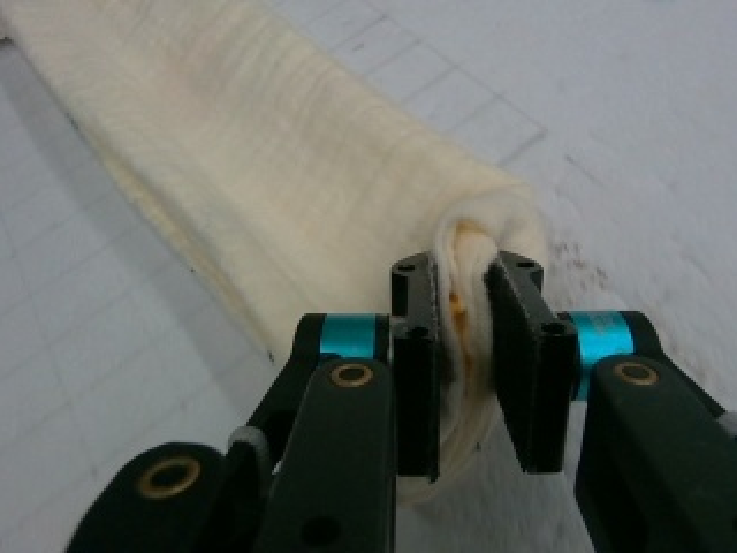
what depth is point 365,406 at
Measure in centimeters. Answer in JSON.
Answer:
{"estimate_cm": 6.3}
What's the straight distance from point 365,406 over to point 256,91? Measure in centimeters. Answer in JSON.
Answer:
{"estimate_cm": 13.7}
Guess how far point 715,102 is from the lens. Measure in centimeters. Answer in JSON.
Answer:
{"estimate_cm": 12.9}
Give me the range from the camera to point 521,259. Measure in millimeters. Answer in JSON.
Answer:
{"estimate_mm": 94}
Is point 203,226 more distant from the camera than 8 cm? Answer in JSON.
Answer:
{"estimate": true}
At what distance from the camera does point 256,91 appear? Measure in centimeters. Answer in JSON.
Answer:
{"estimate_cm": 17.0}
